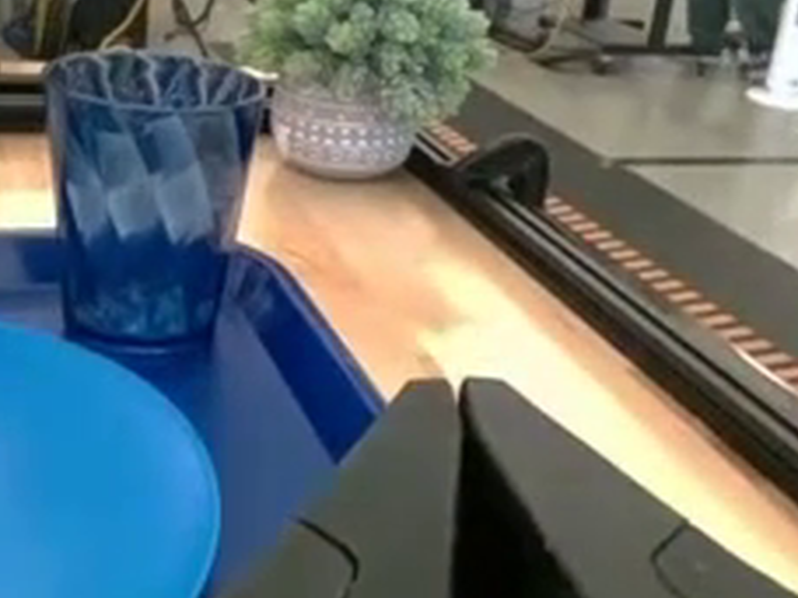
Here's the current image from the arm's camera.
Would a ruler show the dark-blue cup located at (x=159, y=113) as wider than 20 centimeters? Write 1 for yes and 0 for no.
0
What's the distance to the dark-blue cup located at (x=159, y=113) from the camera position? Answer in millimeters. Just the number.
417
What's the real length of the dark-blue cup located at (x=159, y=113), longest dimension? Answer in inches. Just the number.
4.8
